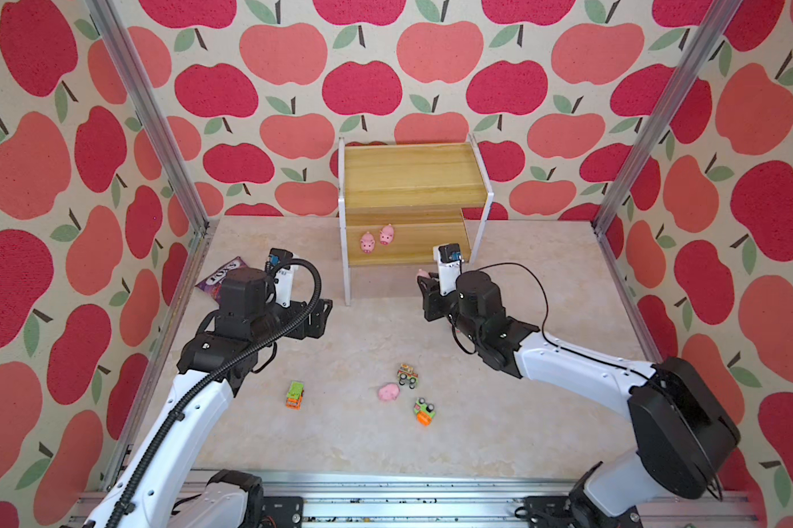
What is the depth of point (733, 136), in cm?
81.5
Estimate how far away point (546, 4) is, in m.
0.84
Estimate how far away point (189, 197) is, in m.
1.18
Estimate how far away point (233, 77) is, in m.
0.95
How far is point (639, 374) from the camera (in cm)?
49.0
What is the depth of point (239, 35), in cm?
87.3
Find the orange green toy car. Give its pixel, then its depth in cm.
(294, 397), 87.5 cm
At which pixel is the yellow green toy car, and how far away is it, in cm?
(407, 375), 90.3 cm
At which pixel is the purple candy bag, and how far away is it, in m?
(212, 283), 1.062 m
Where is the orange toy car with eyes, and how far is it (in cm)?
(424, 411), 85.9 cm
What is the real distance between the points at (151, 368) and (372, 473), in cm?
58.5
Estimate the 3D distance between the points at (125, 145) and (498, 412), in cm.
99.3
